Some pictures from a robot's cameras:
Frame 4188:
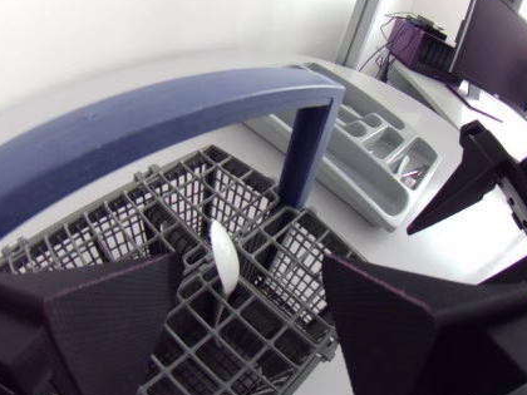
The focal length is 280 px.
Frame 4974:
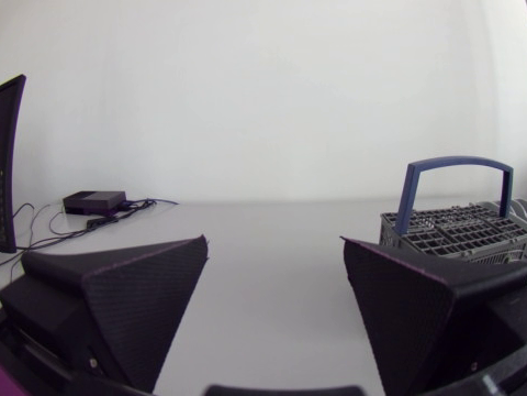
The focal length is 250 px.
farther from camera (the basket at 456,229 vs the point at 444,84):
point at 444,84
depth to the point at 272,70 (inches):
28
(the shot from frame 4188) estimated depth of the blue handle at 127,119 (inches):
2
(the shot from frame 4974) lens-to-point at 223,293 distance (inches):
15
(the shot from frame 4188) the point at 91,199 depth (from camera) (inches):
11
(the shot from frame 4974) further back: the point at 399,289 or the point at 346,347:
point at 346,347
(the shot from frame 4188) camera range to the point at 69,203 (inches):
11
